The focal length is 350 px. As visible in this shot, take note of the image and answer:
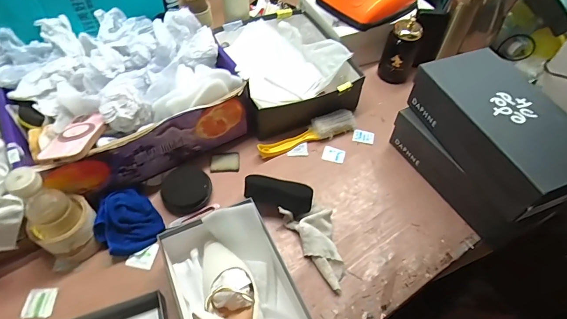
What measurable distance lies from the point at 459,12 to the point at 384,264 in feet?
1.934

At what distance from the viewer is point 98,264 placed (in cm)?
59.1

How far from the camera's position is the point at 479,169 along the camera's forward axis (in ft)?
1.823

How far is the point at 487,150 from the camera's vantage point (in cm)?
53.6

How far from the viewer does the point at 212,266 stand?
1.816ft

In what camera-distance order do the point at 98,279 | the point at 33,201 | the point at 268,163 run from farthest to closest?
the point at 268,163 → the point at 98,279 → the point at 33,201

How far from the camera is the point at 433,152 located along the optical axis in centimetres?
65.5

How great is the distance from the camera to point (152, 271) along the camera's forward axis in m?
0.581

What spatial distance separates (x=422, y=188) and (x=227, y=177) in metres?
0.400

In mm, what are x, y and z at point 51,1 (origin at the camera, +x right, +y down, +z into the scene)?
(-427, -290, 642)

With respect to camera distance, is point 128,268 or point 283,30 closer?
point 128,268

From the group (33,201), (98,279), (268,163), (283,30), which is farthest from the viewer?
(283,30)

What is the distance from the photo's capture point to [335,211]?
651 millimetres

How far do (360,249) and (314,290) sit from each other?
0.364 feet

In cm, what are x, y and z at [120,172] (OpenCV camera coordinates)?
(-29.5, 2.4, 62.7)

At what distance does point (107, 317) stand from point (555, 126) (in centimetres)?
80.0

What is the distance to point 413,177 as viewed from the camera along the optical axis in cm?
72.0

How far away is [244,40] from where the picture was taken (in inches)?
34.47

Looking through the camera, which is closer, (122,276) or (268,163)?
(122,276)

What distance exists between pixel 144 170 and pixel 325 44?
490 mm

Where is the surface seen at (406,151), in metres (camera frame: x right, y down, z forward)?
(0.258, -0.017, 0.720)

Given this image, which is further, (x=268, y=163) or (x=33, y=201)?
(x=268, y=163)

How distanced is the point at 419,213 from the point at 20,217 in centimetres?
67.4
